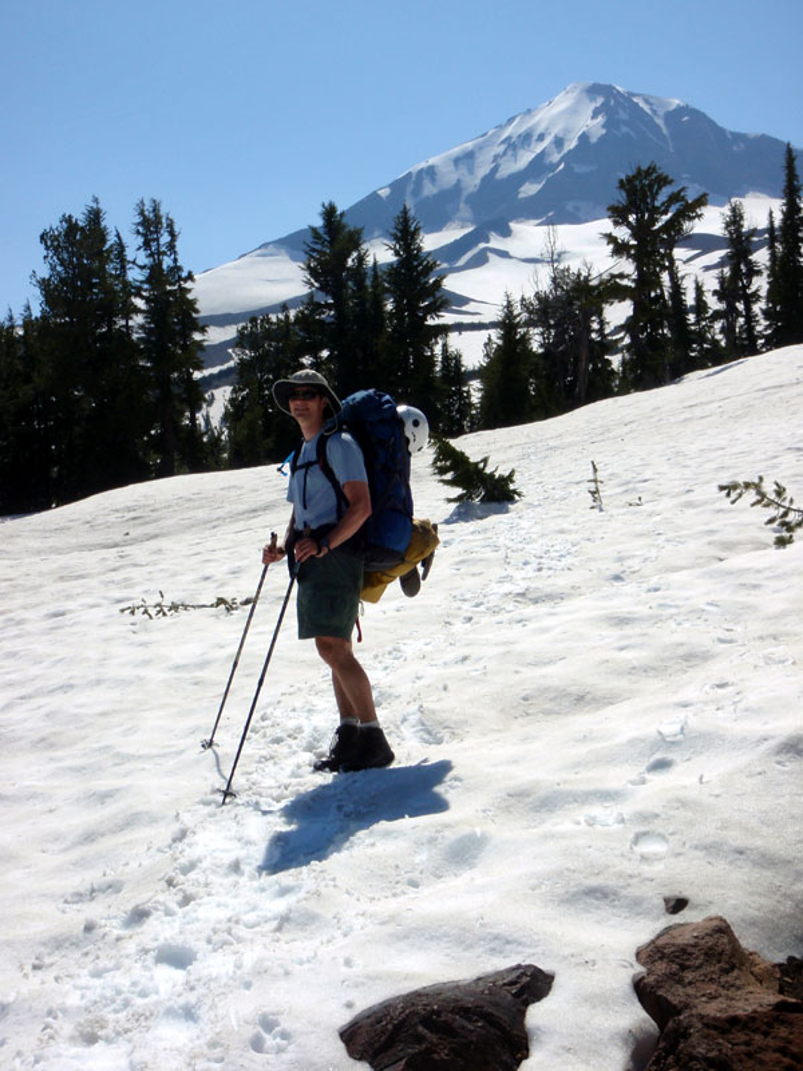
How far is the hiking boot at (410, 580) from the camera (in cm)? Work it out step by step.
Endpoints: (412, 568), (412, 598)
Actual size ~ 16.8 cm
Size in pixels = 598 - 568 = 30 px
Focal length ~ 810 px
Distance = focal length * actual size / size in pixels = 810 * 16.8 / 30 = 453.6 cm
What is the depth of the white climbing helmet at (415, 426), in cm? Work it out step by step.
Endpoints: (401, 404), (416, 454)
Actual size ~ 29.9 cm
Size in pixels = sqrt((416 - 401)**2 + (454 - 404)**2) = 52 px
Distance = focal length * actual size / size in pixels = 810 * 29.9 / 52 = 465.8 cm
